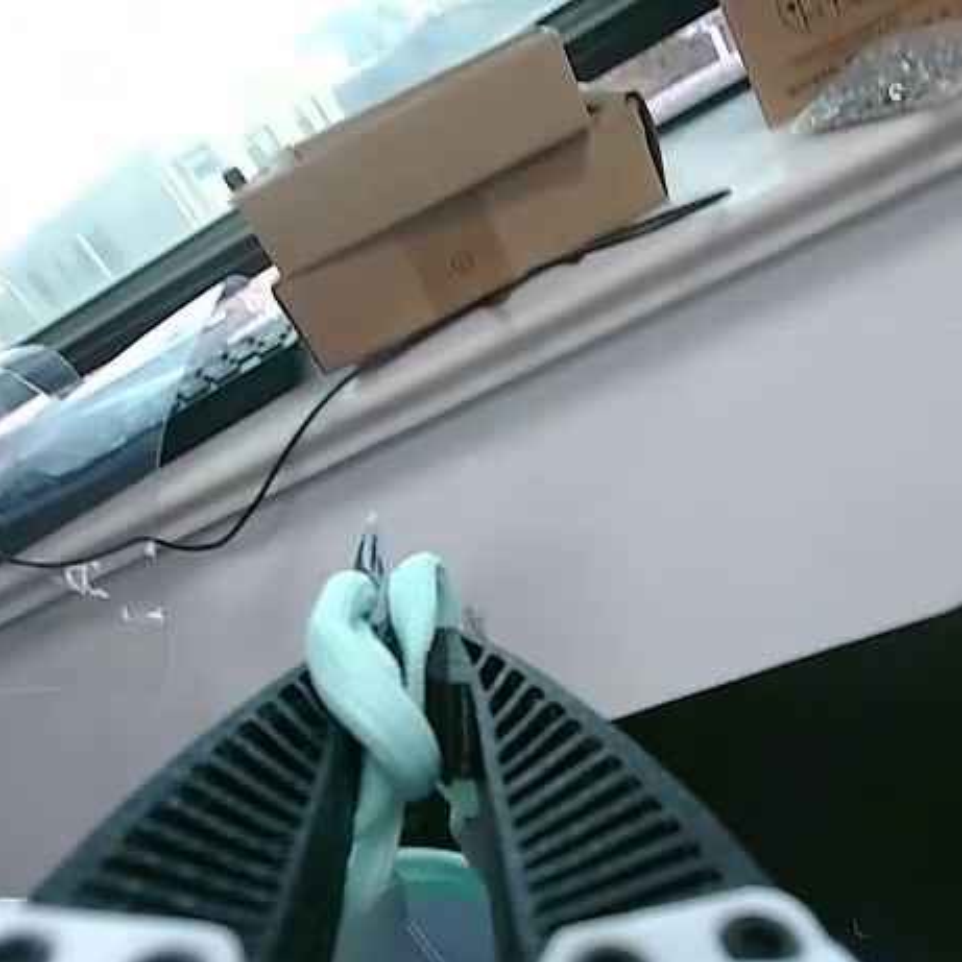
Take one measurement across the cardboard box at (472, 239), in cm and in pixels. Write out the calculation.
True size ~ 19.5 cm
Endpoints: (304, 337), (654, 134)
Size in the image = sqrt((654 - 304)**2 + (337 - 134)**2) = 405 px
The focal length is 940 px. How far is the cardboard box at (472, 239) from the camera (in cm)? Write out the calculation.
Distance = focal length * true size / size in the image = 940 * 19.5 / 405 = 45.3 cm
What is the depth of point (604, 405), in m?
0.486
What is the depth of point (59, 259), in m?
0.907
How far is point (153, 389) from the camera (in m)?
0.569
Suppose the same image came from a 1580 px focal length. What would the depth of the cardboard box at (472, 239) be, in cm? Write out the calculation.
Distance = focal length * true size / size in the image = 1580 * 19.5 / 405 = 76.1 cm
